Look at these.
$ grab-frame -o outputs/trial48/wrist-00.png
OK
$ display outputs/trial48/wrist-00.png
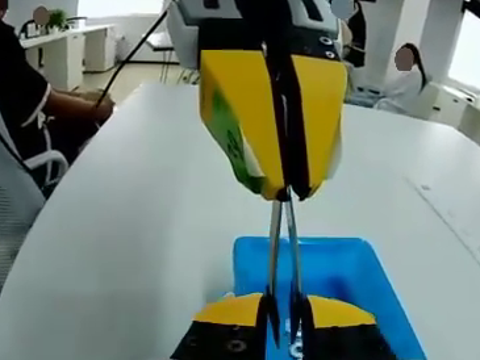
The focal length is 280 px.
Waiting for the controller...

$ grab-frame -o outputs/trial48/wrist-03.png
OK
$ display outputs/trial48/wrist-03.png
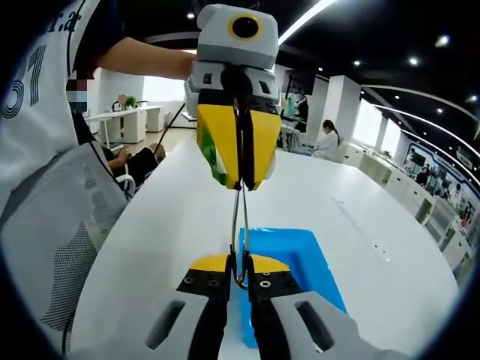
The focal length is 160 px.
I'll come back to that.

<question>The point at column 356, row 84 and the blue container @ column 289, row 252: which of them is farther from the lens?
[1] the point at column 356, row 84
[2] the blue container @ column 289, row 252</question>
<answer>[1]</answer>
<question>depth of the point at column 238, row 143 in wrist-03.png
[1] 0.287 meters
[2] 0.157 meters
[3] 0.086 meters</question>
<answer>[3]</answer>
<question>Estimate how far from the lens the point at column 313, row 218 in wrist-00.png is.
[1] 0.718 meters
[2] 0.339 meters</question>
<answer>[2]</answer>
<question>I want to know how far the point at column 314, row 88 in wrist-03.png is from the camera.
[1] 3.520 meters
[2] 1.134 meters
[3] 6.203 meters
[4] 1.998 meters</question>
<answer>[1]</answer>
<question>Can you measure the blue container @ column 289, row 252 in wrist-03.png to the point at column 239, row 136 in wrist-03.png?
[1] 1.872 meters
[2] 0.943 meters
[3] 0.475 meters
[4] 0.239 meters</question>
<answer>[4]</answer>
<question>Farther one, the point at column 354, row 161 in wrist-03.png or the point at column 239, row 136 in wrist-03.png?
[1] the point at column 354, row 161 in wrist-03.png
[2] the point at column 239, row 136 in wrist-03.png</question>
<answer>[1]</answer>
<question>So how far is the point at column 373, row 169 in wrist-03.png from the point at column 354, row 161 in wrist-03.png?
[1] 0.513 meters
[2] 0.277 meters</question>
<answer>[1]</answer>
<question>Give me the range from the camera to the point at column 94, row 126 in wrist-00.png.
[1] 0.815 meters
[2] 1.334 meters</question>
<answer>[1]</answer>
